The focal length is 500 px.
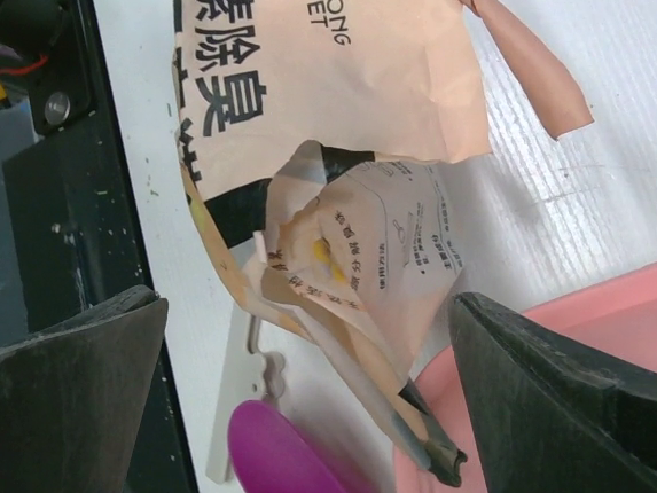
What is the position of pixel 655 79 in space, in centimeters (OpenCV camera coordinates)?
(18.1, -9.2, 27.5)

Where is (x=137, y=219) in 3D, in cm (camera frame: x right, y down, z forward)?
(-15.8, -2.2, 40.1)

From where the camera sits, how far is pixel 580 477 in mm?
80

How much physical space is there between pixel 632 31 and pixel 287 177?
24.1cm

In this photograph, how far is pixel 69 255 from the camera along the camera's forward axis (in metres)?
0.418

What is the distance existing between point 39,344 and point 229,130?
0.095 meters

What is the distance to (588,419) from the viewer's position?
0.256 ft

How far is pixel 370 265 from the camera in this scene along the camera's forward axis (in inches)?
7.53

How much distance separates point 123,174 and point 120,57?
104mm

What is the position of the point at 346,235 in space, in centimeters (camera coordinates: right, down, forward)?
(0.7, -0.4, 18.2)

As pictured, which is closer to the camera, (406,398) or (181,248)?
(406,398)

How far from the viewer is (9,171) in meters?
0.453

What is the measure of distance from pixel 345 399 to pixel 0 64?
1.400 ft

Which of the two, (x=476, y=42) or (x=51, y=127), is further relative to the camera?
(x=51, y=127)

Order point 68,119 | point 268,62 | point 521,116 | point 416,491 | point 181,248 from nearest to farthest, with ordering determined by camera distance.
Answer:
point 268,62 → point 416,491 → point 521,116 → point 181,248 → point 68,119

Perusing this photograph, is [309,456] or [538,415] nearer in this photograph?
[538,415]

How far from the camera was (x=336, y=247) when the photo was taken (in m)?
0.178

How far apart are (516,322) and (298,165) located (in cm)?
8.6

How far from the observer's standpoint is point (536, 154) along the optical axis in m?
0.295

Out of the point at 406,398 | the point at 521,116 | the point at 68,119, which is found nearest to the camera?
the point at 406,398

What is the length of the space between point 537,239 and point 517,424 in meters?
0.209

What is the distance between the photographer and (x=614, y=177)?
28.0 centimetres

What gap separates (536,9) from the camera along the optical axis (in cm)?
30.0
